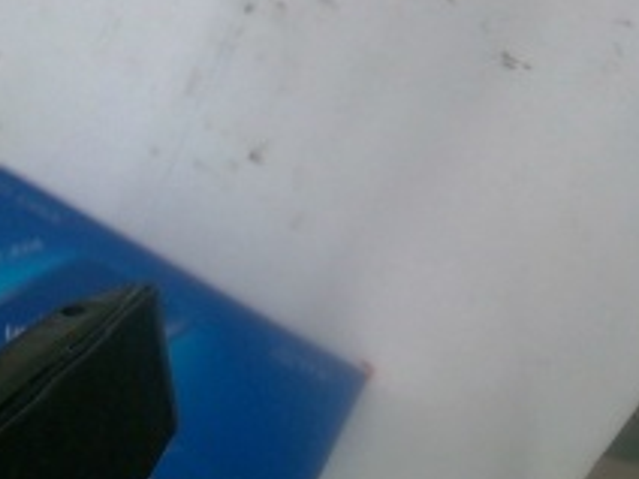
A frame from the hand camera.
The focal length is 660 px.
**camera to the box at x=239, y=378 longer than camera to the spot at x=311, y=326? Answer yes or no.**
no

